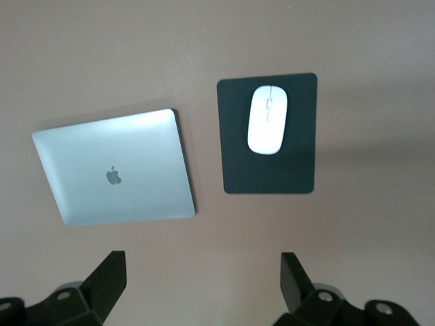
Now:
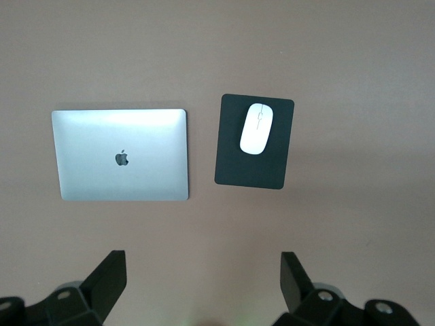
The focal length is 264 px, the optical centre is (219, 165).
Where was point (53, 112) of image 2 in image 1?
[33, 134]
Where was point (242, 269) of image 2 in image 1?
[273, 289]
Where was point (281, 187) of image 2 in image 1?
[311, 190]
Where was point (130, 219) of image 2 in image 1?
[138, 240]
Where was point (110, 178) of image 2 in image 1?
[106, 199]
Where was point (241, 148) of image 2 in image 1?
[251, 148]
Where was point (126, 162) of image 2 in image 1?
[119, 180]
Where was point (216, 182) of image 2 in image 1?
[226, 192]
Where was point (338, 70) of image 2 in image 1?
[381, 15]
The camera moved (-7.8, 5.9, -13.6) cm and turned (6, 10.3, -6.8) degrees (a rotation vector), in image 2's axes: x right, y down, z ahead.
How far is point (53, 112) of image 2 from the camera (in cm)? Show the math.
Same point in image 1: (33, 134)
Lens distortion: small
Corrected for the turn = (33, 134) rotated by (-6, -10.3, 6.8) degrees = (-42, 131)
Shift in x = -42 - 53 = -95 px
Pixels from centre = -42 - 219 = -261 px
Depth = (focal length * move right - pixels from centre * move ahead) / shift = (264 * (-7.8) - (-261) * (-13.6)) / (-95) = (-2059.2 - 3549.6) / (-95) = -5608.8 / (-95) = 59.0 cm
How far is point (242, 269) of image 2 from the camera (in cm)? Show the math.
Same point in image 1: (273, 289)
Lens distortion: small
Corrected for the turn = (273, 289) rotated by (-6, -10.3, 6.8) degrees = (209, 325)
Shift in y = 325 - 269 = 56 px
Pixels from centre = 325 - 165 = 160 px
Depth = (focal length * move down - pixels from centre * move ahead) / shift = (264 * 5.9 - 160 * (-13.6)) / 56 = (1557.6 - (-2176)) / 56 = 3733.6 / 56 = 66.7 cm
